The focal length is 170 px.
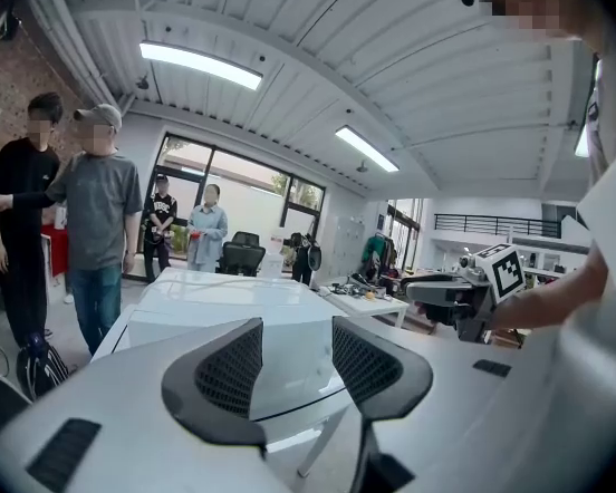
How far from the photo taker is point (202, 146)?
2491 millimetres

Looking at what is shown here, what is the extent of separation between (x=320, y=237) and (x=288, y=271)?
1180 mm

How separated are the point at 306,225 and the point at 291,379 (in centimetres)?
377.6

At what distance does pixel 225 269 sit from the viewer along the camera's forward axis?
6.261ft

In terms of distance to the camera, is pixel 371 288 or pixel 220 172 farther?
pixel 220 172

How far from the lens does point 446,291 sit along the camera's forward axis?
20.9cm

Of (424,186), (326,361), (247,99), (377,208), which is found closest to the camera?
(326,361)

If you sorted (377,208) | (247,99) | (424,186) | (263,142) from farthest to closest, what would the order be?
1. (377,208)
2. (424,186)
3. (263,142)
4. (247,99)

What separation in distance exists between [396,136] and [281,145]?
2088 mm

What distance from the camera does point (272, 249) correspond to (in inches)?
119.71

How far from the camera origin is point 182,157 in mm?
2351

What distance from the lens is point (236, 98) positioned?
1710mm

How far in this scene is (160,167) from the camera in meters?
2.158

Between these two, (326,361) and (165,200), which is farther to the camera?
(165,200)

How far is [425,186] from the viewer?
323.7 centimetres

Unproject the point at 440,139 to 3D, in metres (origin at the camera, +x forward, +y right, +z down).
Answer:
(1.768, 1.874, -1.451)

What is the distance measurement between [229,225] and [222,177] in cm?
94.8

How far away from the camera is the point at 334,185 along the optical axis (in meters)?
4.014

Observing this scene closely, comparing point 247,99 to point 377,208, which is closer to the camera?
point 247,99

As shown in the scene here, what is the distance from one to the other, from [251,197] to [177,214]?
4.765 feet

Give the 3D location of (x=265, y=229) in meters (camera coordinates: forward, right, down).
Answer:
(3.495, -0.914, -0.365)

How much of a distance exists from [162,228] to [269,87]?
2347 mm

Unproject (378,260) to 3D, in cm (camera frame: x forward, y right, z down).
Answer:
(468.0, 203.5, 41.4)
